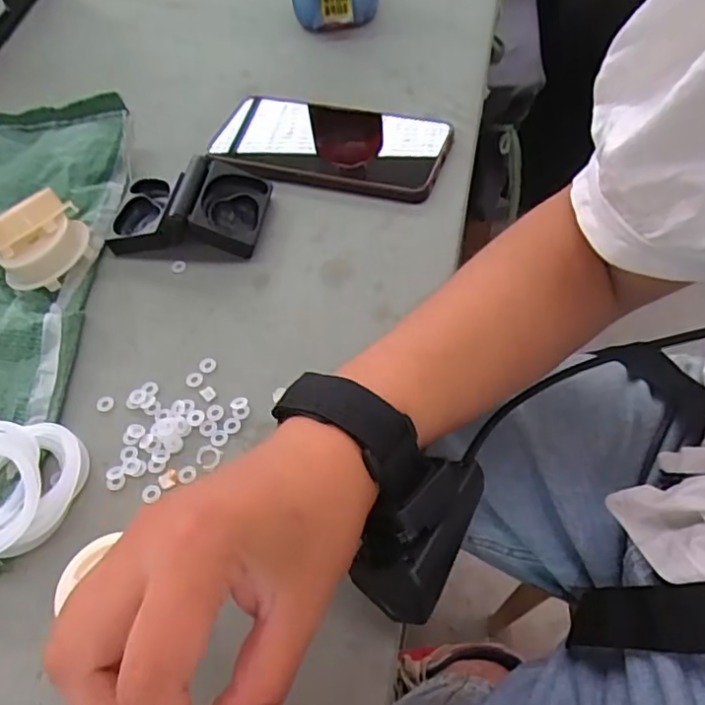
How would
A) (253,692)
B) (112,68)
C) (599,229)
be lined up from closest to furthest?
1. (253,692)
2. (599,229)
3. (112,68)

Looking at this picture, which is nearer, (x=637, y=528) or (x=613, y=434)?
(x=637, y=528)

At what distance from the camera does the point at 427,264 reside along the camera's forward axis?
14.62 inches

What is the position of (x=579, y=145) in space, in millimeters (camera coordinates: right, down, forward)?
(366, -333, 982)

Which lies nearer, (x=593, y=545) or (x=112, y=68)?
(x=593, y=545)

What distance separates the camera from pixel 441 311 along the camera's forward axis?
11.04 inches

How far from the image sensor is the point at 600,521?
361mm

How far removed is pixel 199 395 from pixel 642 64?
0.864 feet

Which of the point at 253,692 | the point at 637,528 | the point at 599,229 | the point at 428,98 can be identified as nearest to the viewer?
the point at 253,692

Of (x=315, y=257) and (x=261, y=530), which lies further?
(x=315, y=257)

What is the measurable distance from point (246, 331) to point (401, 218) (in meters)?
0.130

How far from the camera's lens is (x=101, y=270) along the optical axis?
39.2 centimetres

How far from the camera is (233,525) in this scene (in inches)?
6.65

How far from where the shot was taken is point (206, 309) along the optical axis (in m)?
0.362

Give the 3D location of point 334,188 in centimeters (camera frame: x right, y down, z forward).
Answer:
(-1.2, -11.2, 41.4)

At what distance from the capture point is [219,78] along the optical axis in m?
0.511

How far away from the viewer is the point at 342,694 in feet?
0.765

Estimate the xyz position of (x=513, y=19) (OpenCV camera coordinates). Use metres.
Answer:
(0.205, -0.425, 0.786)

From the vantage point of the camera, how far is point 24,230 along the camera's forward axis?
14.23 inches

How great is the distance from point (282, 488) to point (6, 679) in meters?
0.164

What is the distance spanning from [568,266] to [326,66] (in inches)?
11.73

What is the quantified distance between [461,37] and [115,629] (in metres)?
0.505

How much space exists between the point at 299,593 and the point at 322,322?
19.2cm
